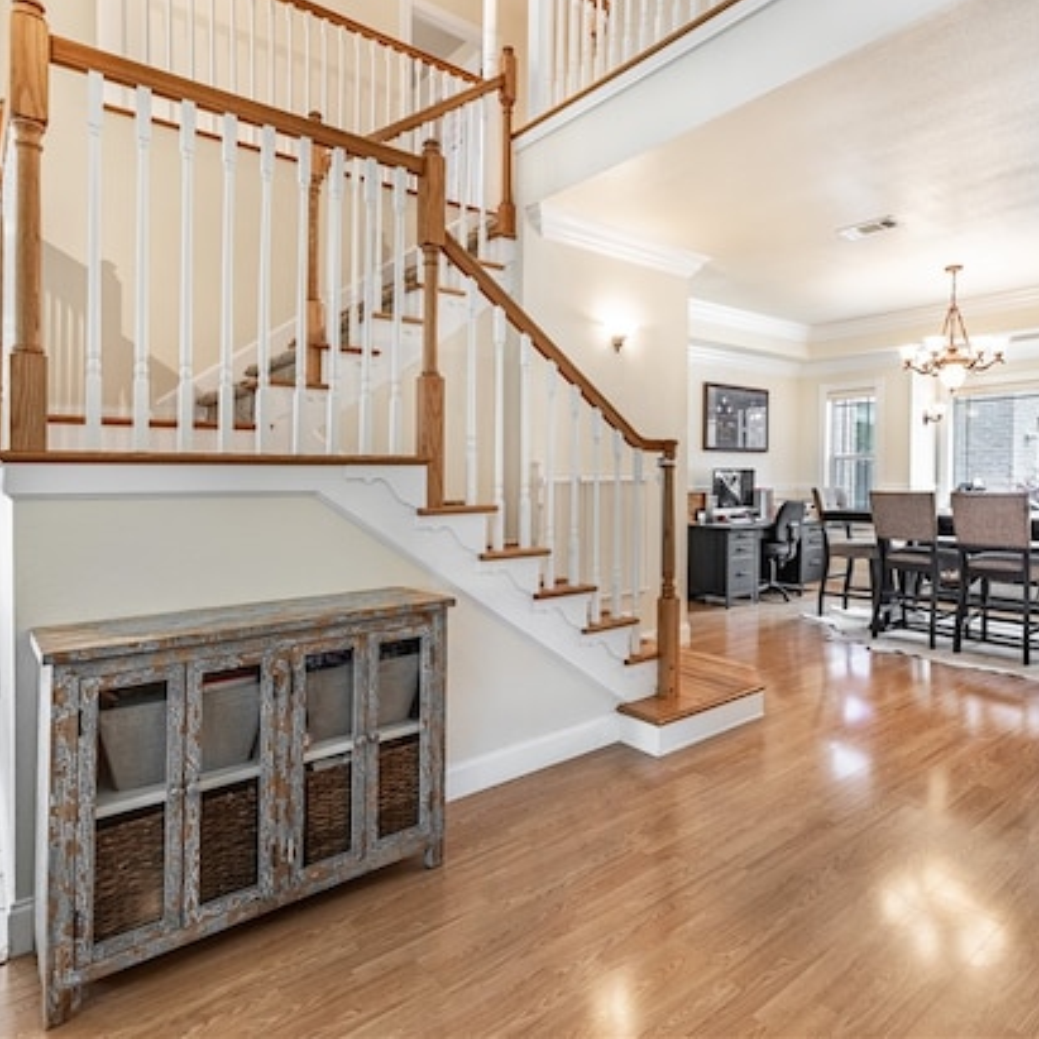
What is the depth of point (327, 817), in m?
1.969
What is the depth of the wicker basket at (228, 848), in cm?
180.2
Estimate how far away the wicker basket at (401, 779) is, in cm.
211.5
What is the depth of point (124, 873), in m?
1.658
